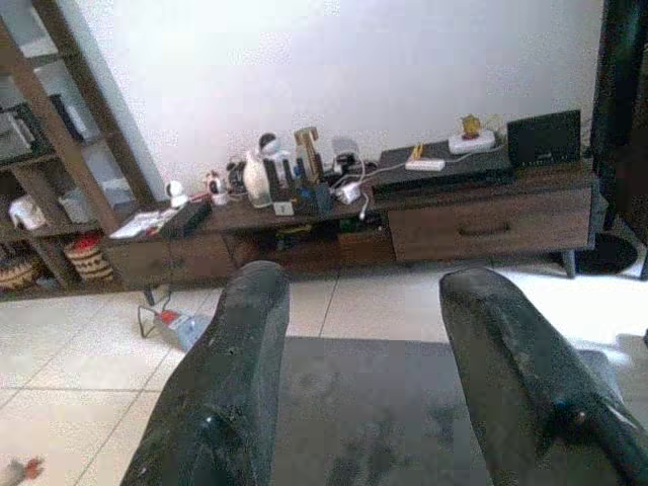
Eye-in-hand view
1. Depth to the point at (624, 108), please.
around 990 millimetres
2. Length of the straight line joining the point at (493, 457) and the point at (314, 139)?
around 1306 millimetres
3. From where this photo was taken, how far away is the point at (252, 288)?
around 86 millimetres
